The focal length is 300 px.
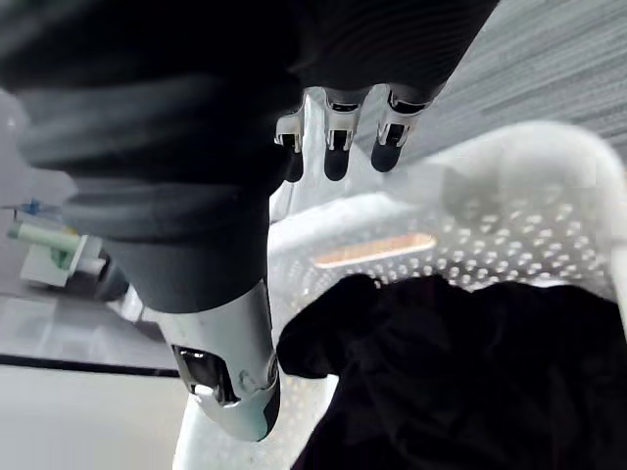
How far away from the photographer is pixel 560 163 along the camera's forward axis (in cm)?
13.5

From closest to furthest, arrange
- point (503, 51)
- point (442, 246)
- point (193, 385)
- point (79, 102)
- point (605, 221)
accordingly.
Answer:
1. point (79, 102)
2. point (193, 385)
3. point (605, 221)
4. point (442, 246)
5. point (503, 51)

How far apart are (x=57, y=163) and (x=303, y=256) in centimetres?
20.3

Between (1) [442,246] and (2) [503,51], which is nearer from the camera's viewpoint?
(1) [442,246]

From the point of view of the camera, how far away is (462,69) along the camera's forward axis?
812mm

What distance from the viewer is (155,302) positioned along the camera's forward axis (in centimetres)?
6.7

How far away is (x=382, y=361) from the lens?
20.8 cm

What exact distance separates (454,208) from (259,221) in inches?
5.73

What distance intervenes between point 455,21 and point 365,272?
0.642 feet

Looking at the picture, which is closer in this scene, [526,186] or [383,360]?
[526,186]

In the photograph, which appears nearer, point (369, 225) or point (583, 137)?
point (583, 137)

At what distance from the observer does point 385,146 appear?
0.497 ft

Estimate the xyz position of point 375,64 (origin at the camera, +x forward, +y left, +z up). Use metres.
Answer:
(0.072, -0.017, 0.044)

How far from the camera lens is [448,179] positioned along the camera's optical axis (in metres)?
0.163

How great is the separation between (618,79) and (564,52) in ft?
0.463

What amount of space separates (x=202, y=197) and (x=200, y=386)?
1.99 inches

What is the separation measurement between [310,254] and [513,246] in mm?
140

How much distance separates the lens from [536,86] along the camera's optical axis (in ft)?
2.091

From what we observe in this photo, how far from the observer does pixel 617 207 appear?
0.117 metres

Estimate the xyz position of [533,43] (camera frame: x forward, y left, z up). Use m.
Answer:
(0.670, -0.524, 0.467)

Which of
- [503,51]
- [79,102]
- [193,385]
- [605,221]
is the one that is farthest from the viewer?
[503,51]

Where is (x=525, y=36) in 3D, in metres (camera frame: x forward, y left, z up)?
(0.690, -0.521, 0.497)

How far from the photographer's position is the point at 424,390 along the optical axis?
0.601ft
